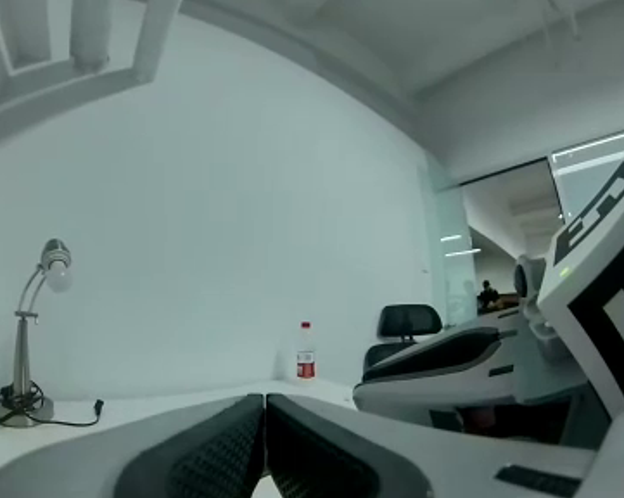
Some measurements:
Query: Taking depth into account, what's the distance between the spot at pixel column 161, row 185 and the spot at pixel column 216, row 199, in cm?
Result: ~20.1 cm.
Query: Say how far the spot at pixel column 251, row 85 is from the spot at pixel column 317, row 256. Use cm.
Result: ~86.3 cm.
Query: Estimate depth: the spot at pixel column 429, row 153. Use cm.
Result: ~232.3 cm.
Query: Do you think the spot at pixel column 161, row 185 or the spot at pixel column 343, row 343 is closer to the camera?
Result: The spot at pixel column 161, row 185.
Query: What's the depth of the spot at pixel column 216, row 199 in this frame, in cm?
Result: ~88.8 cm.
